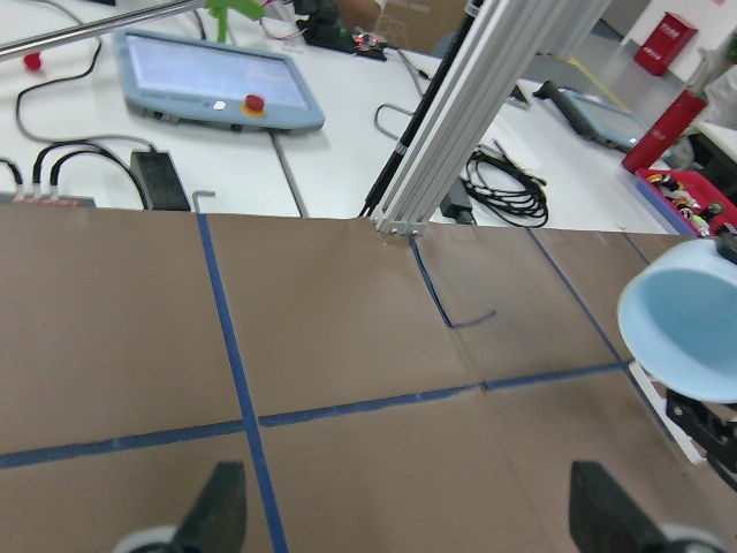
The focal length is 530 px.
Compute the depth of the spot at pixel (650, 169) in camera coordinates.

132 centimetres.

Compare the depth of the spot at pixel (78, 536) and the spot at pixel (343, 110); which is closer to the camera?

The spot at pixel (78, 536).

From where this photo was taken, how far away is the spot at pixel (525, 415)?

55 centimetres.

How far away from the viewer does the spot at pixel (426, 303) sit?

60 centimetres.

